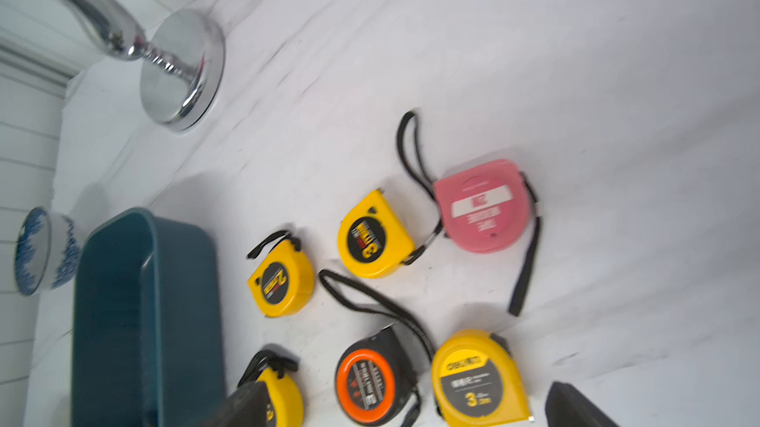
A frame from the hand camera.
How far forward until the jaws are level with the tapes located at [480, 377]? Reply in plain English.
Around 6.5 centimeters to go.
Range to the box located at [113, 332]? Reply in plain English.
Maybe 34.5 centimeters.
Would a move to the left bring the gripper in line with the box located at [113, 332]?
yes
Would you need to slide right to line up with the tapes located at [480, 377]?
yes
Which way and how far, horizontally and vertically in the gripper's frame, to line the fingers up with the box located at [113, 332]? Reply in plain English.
Move 34.9 centimeters left and 16.5 centimeters down.
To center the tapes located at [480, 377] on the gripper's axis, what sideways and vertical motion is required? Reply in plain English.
You'd move 4.5 centimeters right and 7.1 centimeters down.
